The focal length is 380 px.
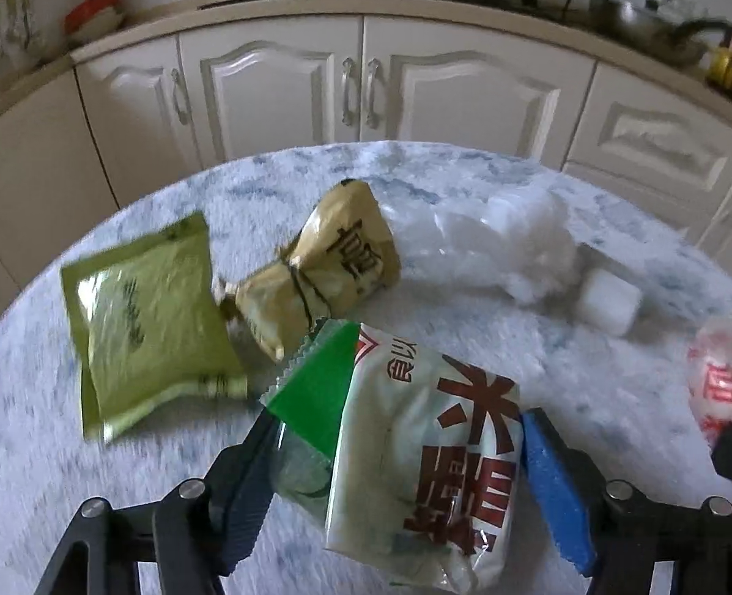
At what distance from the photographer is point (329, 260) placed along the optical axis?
0.152 meters

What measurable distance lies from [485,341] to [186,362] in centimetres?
12.0

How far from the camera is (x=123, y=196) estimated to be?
0.970 metres

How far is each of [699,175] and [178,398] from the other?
0.897 metres

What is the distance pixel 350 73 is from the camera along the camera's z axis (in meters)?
0.616

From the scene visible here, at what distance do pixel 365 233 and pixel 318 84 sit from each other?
2.038 ft

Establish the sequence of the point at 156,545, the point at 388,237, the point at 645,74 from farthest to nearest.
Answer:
the point at 645,74 → the point at 388,237 → the point at 156,545

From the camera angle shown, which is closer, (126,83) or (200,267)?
(200,267)

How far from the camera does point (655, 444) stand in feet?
0.389

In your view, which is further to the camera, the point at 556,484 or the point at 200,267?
the point at 200,267

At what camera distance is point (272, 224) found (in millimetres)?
205

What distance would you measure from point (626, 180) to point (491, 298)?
682mm

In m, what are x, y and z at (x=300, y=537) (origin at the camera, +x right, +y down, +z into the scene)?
(-0.023, 0.076, 0.105)

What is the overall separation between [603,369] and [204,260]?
0.173 m

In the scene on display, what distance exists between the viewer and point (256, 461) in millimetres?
88

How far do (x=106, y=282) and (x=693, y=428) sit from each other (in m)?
0.269

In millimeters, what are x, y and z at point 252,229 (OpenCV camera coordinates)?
(-62, -37, 203)

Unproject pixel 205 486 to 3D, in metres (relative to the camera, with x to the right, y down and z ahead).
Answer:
(-0.037, 0.041, 0.073)

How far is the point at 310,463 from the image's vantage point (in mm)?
105

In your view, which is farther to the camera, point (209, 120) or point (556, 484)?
point (209, 120)

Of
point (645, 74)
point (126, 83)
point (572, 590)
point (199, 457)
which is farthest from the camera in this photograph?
point (126, 83)

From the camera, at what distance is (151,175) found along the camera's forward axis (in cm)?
89.3

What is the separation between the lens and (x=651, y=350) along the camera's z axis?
0.494 feet
